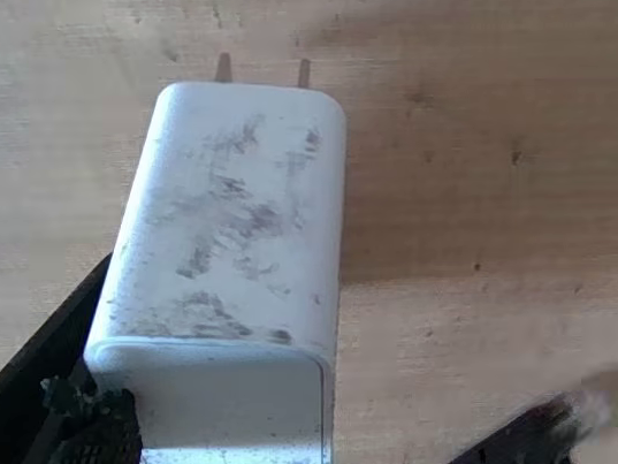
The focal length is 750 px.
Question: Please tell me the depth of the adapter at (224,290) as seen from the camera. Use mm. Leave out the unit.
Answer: 89

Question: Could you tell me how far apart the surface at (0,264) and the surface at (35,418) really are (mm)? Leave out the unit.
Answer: 89

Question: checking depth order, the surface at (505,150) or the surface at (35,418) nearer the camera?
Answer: surface at (35,418)

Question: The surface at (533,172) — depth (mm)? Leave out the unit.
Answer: 157

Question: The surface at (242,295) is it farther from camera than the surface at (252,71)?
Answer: No

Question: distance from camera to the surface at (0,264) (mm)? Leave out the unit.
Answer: 166

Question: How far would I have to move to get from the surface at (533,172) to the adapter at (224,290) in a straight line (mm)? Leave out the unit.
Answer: 91

